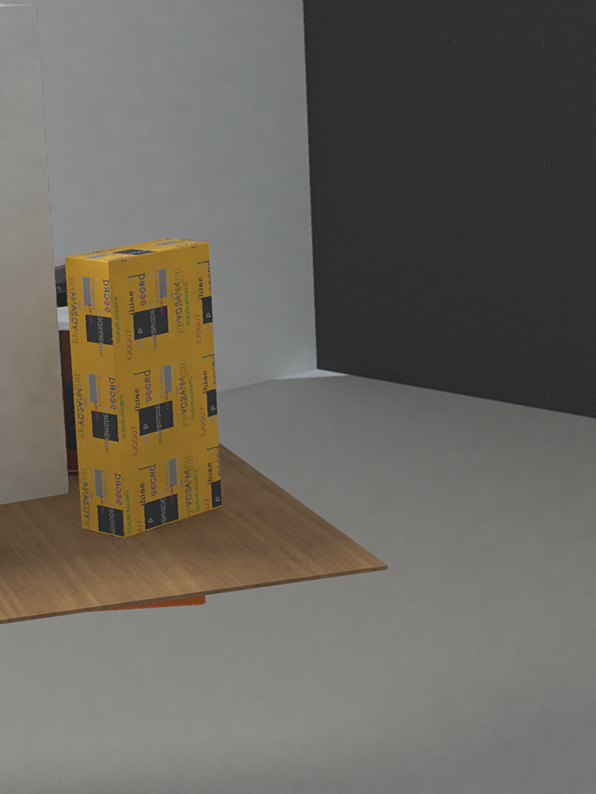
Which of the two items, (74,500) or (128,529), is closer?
(128,529)

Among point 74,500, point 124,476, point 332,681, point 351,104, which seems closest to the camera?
point 124,476

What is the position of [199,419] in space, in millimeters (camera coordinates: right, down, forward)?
(-63, 14, 1359)

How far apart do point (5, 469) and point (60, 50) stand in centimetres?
418.0

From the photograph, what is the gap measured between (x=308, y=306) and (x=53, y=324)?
4.791 m

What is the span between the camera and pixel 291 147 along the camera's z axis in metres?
6.061

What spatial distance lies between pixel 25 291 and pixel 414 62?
445.4cm

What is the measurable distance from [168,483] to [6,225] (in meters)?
0.203

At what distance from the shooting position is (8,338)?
4.581ft

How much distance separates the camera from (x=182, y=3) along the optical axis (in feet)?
18.757

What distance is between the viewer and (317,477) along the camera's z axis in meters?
5.014

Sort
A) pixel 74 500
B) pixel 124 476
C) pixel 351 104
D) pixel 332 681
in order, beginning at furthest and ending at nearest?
pixel 351 104 → pixel 332 681 → pixel 74 500 → pixel 124 476

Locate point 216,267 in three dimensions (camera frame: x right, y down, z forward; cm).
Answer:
(-23.0, -36.4, 592.5)

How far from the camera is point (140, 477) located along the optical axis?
4.347ft

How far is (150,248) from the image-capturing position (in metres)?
1.327

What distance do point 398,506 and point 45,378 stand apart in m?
3.351

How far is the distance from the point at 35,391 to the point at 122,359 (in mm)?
131

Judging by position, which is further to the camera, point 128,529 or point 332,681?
point 332,681

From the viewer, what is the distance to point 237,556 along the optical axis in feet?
4.182

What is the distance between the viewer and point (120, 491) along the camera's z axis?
51.74 inches

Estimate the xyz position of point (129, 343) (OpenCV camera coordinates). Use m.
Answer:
(-0.105, -0.033, 1.304)

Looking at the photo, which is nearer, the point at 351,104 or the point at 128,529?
the point at 128,529

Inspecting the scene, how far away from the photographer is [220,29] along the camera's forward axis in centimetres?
582.2
